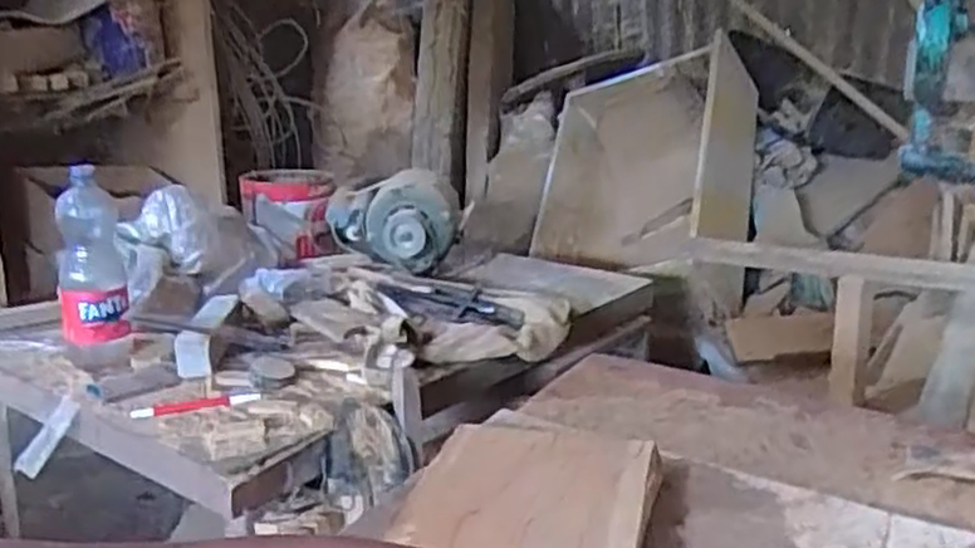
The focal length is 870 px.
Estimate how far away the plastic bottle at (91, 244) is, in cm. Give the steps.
Endpoints: (84, 165), (96, 344)
True span ≈ 24.1 cm
Span in pixels = √((96 − 84)² + (344 − 165)²) = 179 px
Depth = focal length × true span / span in pixels = 870 × 24.1 / 179 = 117.1 cm
